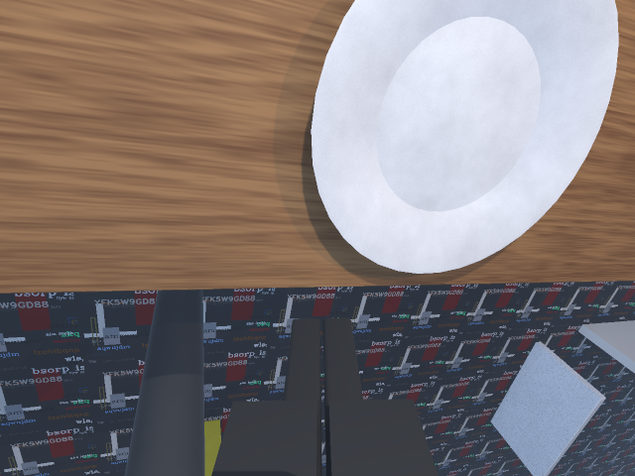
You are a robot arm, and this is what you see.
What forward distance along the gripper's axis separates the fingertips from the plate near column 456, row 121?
14.7 cm.

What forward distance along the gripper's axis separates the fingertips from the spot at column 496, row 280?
19.4 cm.

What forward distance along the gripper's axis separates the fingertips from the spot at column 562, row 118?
16.6 cm.

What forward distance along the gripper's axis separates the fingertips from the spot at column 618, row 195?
21.8 cm.

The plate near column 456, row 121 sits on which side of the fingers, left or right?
Right, as far as I can tell.

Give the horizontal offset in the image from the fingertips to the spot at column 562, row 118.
18.1 cm to the right to line up with the spot at column 562, row 118.

